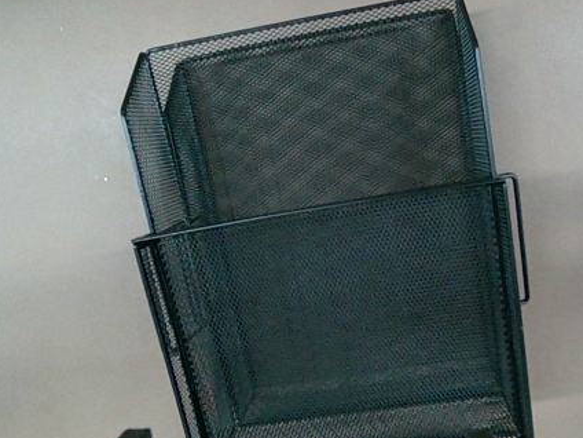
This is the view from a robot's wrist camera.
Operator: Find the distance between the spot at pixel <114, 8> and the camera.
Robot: 50.2 cm
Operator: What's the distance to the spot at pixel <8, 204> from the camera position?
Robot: 55.0 cm
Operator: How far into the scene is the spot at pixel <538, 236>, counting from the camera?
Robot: 46.4 cm
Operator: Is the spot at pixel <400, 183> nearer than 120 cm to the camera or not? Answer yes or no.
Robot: Yes
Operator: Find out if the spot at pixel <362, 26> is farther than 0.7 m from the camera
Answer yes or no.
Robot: No
